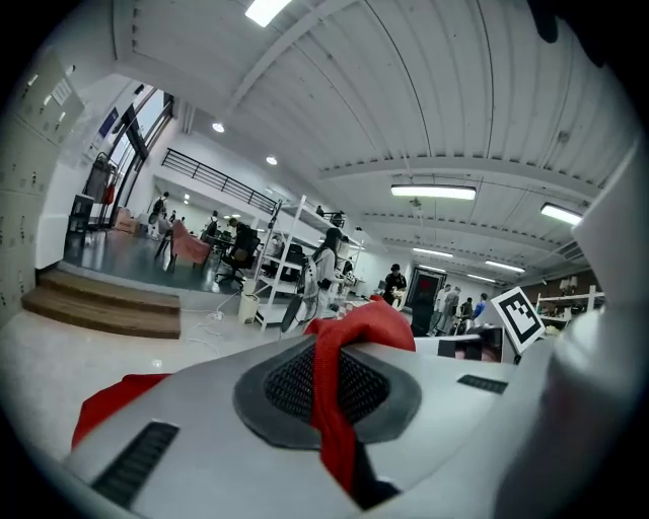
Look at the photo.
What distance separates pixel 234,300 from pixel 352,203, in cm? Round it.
About 333 cm.

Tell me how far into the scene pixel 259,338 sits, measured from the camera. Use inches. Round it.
About 69 in.

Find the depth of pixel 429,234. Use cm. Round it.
About 364 cm.

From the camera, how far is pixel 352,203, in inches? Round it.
About 143 in.

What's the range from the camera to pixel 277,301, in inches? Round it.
About 109 in.

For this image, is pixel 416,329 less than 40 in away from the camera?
No.

